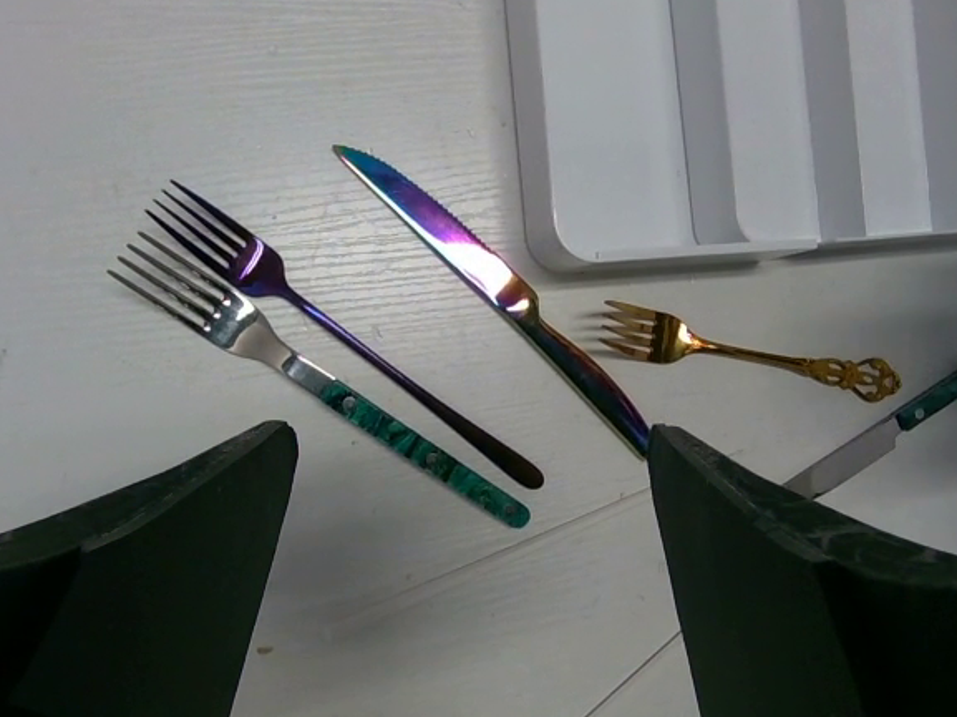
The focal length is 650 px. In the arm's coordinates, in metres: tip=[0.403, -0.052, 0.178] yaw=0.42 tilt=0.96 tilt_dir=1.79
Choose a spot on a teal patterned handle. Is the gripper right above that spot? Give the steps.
Teal patterned handle: pixel (340, 397)
Where the gripper would land: (391, 417)
Offset right in the image ≈ -0.022 m
Offset up in the image ≈ 0.009 m
Image right, in the arm's axes = (cos(yaw), sin(yaw)) = (cos(0.42), sin(0.42)) = (0.913, 0.408)
Image up, in the arm's axes = (-sin(yaw), cos(yaw)) = (-0.408, 0.913)
Move = offset right × image right + offset up × image up = -0.022 × (0.913, 0.408) + 0.009 × (-0.408, 0.913) = (-0.024, -0.001) m
New position = tip + move = (0.403, -0.052) + (-0.024, -0.001) = (0.379, -0.053) m
Length of the move = √((-0.024)² + (-0.001)²) = 0.024 m
Lined up (within 0.02 m)? 0.024 ≥ 0.02, so no
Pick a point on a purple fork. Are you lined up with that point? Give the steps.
Purple fork: pixel (229, 251)
Where the gripper would land: (391, 417)
Offset right in the image ≈ -0.072 m
Offset up in the image ≈ 0.073 m
Image right, in the arm's axes = (cos(yaw), sin(yaw)) = (cos(0.42), sin(0.42)) = (0.913, 0.408)
Image up, in the arm's axes = (-sin(yaw), cos(yaw)) = (-0.408, 0.913)
Move = offset right × image right + offset up × image up = -0.072 × (0.913, 0.408) + 0.073 × (-0.408, 0.913) = (-0.096, 0.037) m
New position = tip + move = (0.403, -0.052) + (-0.096, 0.037) = (0.307, -0.015) m
Length of the move = √((-0.096)² + 0.037²) = 0.103 m
Lined up (within 0.02 m)? 0.103 ≥ 0.02, so no
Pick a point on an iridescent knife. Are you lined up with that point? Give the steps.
Iridescent knife: pixel (480, 268)
Where the gripper would land: (391, 417)
Offset right in the image ≈ 0.042 m
Offset up in the image ≈ 0.072 m
Image right, in the arm's axes = (cos(yaw), sin(yaw)) = (cos(0.42), sin(0.42)) = (0.913, 0.408)
Image up, in the arm's axes = (-sin(yaw), cos(yaw)) = (-0.408, 0.913)
Move = offset right × image right + offset up × image up = 0.042 × (0.913, 0.408) + 0.072 × (-0.408, 0.913) = (0.009, 0.083) m
New position = tip + move = (0.403, -0.052) + (0.009, 0.083) = (0.412, 0.031) m
Length of the move = √(0.009² + 0.083²) = 0.083 m
Lined up (within 0.02 m)? 0.083 ≥ 0.02, so no
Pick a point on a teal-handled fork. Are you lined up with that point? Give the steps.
Teal-handled fork: pixel (211, 306)
Where the gripper would land: (391, 417)
Offset right in the image ≈ -0.079 m
Offset up in the image ≈ 0.048 m
Image right, in the arm's axes = (cos(yaw), sin(yaw)) = (cos(0.42), sin(0.42)) = (0.913, 0.408)
Image up, in the arm's axes = (-sin(yaw), cos(yaw)) = (-0.408, 0.913)
Move = offset right × image right + offset up × image up = -0.079 × (0.913, 0.408) + 0.048 × (-0.408, 0.913) = (-0.092, 0.012) m
New position = tip + move = (0.403, -0.052) + (-0.092, 0.012) = (0.311, -0.040) m
Length of the move = √((-0.092)² + 0.012²) = 0.093 m
Lined up (within 0.02 m)? 0.093 ≥ 0.02, so no
